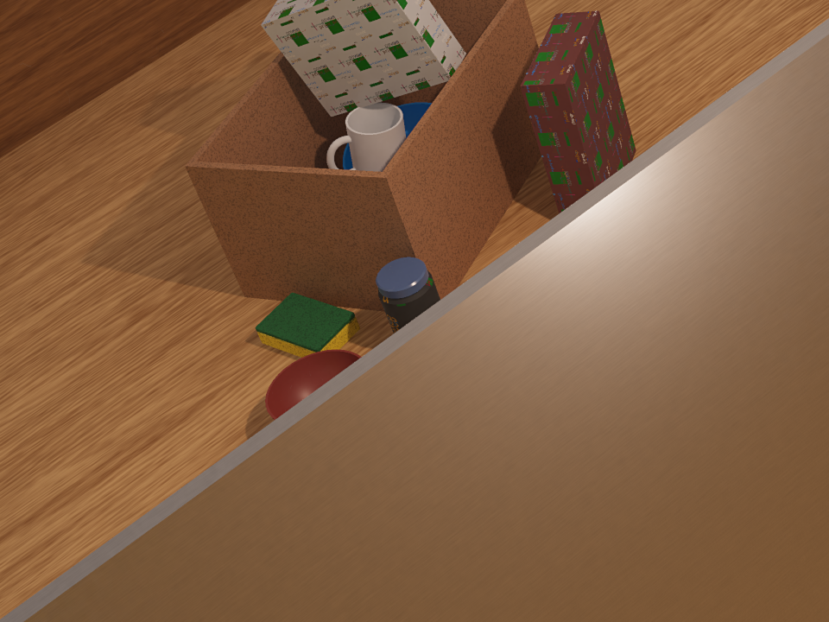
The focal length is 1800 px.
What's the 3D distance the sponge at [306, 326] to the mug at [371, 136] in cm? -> about 27cm
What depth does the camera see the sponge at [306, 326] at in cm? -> about 227cm
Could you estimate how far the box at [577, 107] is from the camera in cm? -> about 220cm
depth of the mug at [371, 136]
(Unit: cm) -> about 234cm
